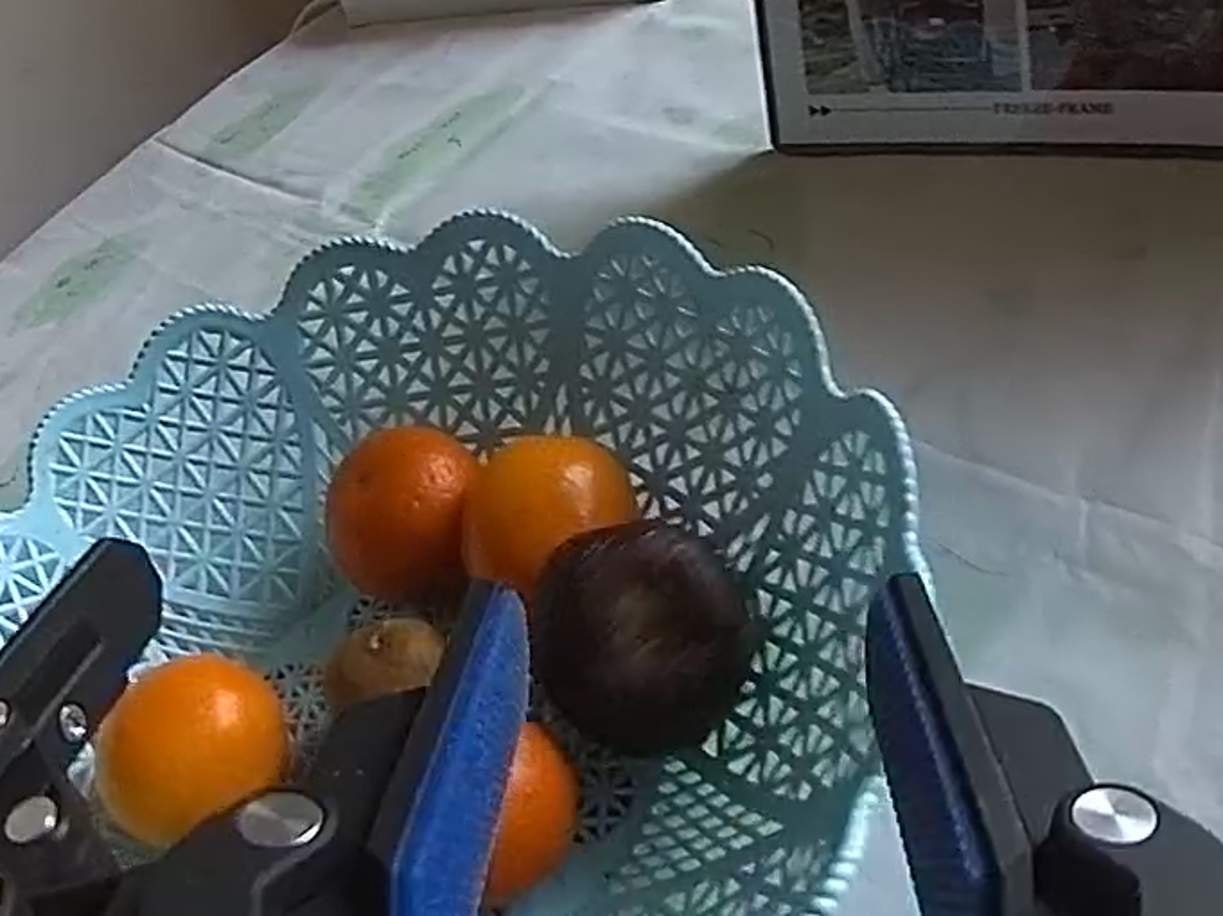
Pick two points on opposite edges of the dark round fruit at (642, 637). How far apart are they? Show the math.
True span: about 4.1 cm
Edge pixels: (617, 527), (668, 749)
Span in the image = sqrt((668 - 617)^2 + (749 - 527)^2) = 228 px
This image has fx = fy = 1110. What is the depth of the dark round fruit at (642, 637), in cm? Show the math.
Depth = focal length * true span / span in the image = 1110 * 4.1 / 228 = 20.0 cm
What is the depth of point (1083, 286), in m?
0.27
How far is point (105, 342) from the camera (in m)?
0.37
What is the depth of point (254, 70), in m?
0.52
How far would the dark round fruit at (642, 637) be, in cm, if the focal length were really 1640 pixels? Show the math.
Depth = focal length * true span / span in the image = 1640 * 4.1 / 228 = 29.5 cm
